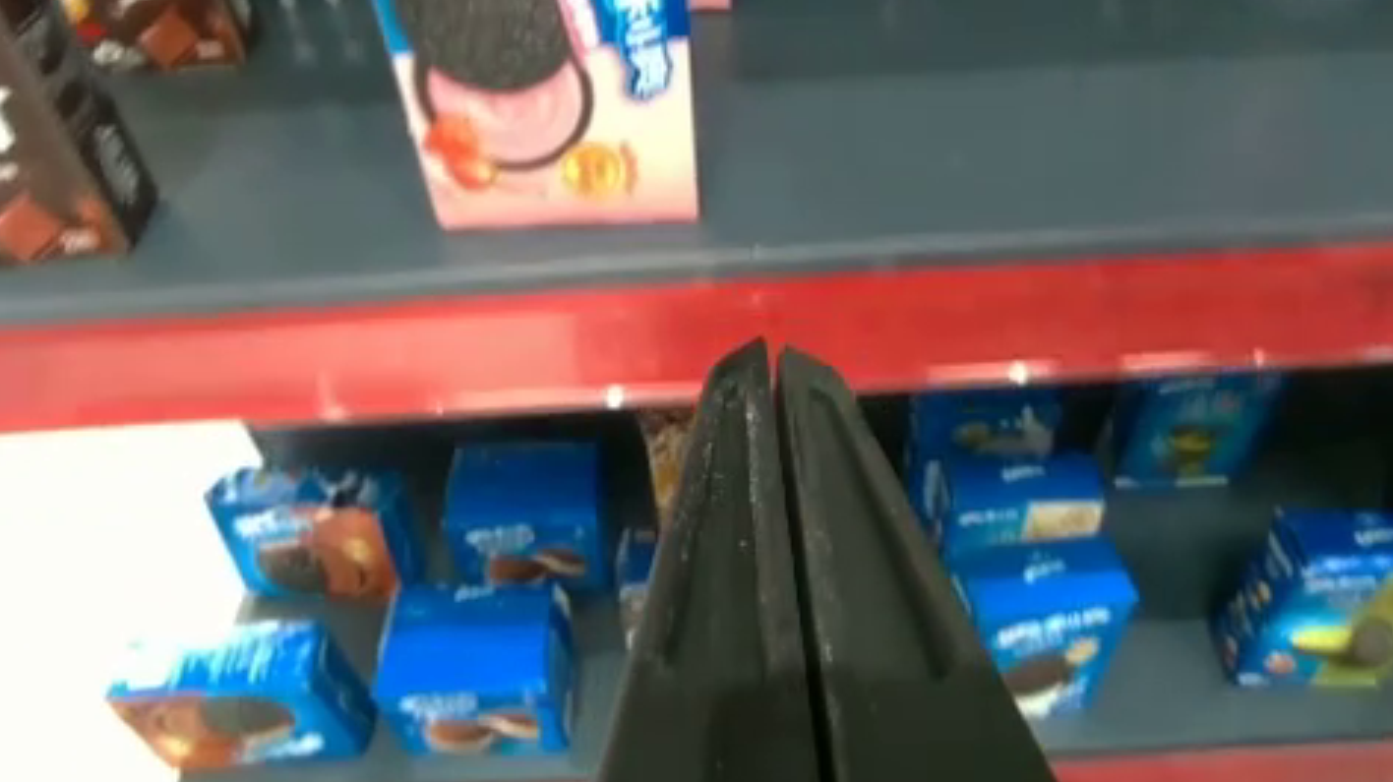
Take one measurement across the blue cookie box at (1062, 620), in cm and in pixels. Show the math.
True span ≈ 9.9 cm
Edges: (1026, 547), (1096, 687)
Span in the image = sqrt((1096 - 1026)^2 + (687 - 547)^2) = 157 px
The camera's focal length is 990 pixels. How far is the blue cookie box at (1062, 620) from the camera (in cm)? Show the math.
Depth = focal length * true span / span in the image = 990 * 9.9 / 157 = 62.4 cm
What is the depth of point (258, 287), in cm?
34.8
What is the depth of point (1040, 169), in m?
0.376
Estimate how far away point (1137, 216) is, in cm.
35.2
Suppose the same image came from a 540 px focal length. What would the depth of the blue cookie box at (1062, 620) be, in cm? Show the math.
Depth = focal length * true span / span in the image = 540 * 9.9 / 157 = 34.1 cm
